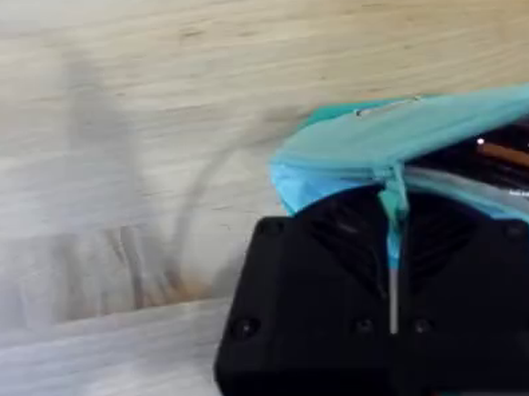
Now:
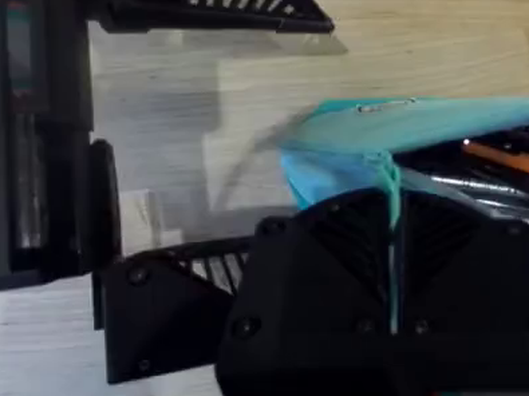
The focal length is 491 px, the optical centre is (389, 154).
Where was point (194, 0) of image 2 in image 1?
moved
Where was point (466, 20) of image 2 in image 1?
[469, 8]
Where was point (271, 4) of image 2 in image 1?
moved
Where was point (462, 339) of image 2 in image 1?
on the gripper
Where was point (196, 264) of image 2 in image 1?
moved
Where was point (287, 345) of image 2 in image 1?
on the gripper
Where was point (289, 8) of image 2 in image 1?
moved
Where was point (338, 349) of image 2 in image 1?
on the gripper
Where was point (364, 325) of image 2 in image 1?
on the gripper
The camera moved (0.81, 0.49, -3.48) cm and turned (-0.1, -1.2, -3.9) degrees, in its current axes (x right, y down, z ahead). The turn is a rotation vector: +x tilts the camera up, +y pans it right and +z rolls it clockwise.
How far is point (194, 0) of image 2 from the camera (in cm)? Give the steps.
In image 1: it moved, so can't triangulate
Estimated depth ~ 20.0 cm
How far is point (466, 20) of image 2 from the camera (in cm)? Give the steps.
In image 1: (469, 8)
Lens distortion: small
Corrected for the turn = (469, 8) rotated by (0.1, 1.2, 3.9) degrees = (489, 13)
Shift in x = 489 - 466 = 23 px
Pixels from centre = 489 - 389 = 100 px
Depth = (focal length * move right - pixels from centre * move ahead) / shift = (491 * 0.81 - 100 * (-3.48)) / 23 = (397.71 - (-348)) / 23 = 745.71 / 23 = 32.4 cm
